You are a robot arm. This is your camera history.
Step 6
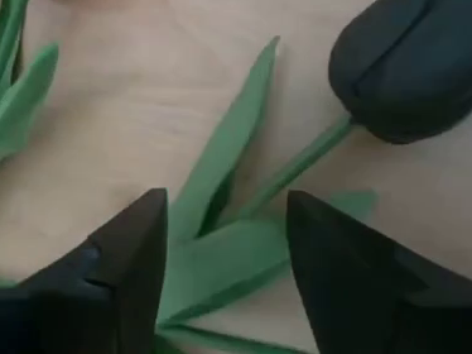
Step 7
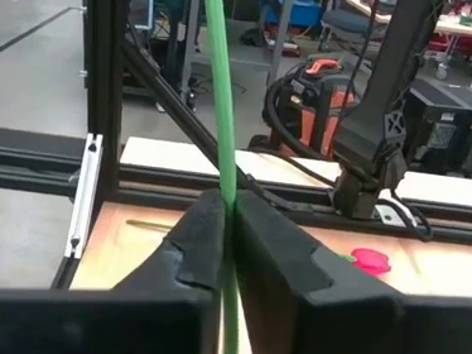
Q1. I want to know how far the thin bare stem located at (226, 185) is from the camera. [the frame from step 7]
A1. Around 10.5 cm

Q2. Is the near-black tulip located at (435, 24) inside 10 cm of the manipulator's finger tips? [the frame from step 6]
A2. Yep

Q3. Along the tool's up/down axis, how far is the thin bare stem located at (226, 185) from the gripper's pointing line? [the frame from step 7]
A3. Up by 0.6 cm

